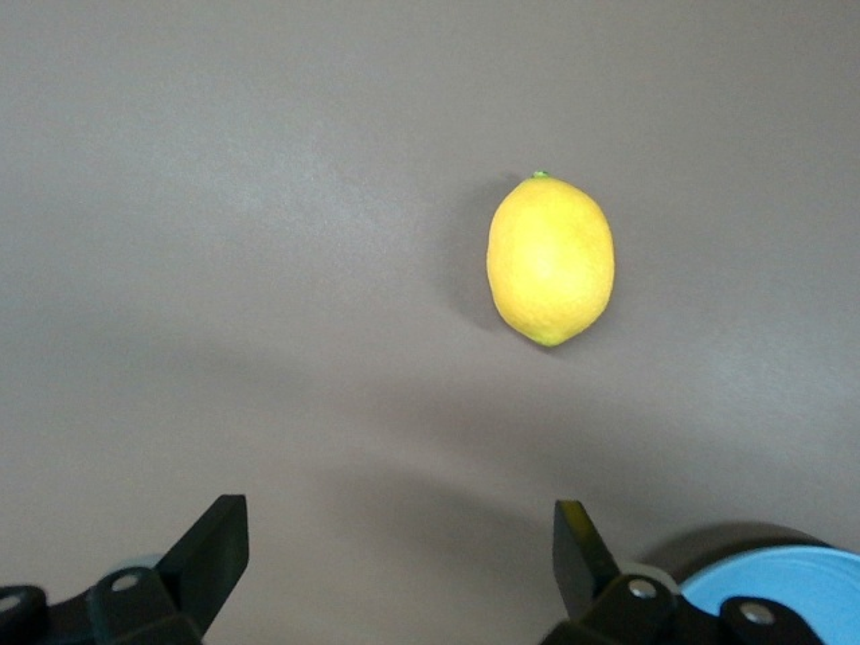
Q1. If I wanted my jaws lined up with the lemon @ [551, 255], how far would I slide sideways?
A1. Right by 66 mm.

Q2. Identify whether the end effector should move up or down in the wrist image to point at the lemon @ [551, 255].
A2. Up.

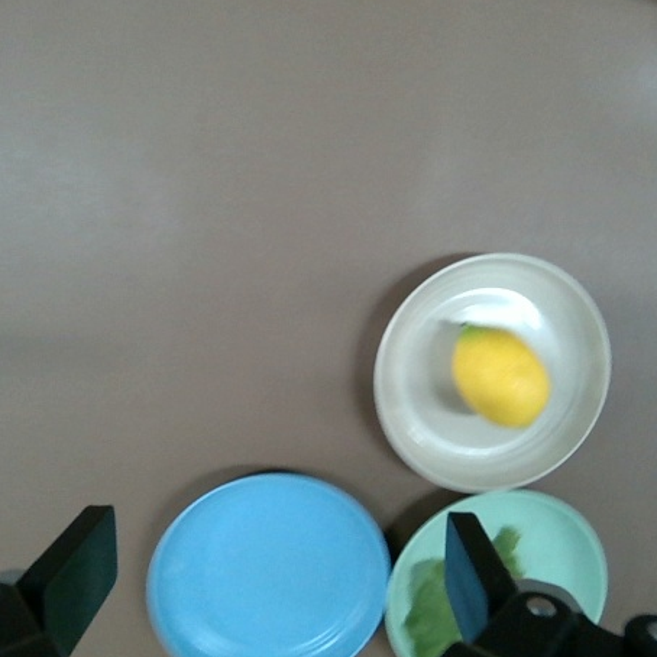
Q3. If I wanted my jaws lined up with the mint-green plate @ [559, 550], how far would I slide sideways?
A3. Right by 226 mm.

Q4. Identify whether the end effector should move up or down in the wrist image to point at the mint-green plate @ [559, 550].
A4. Down.

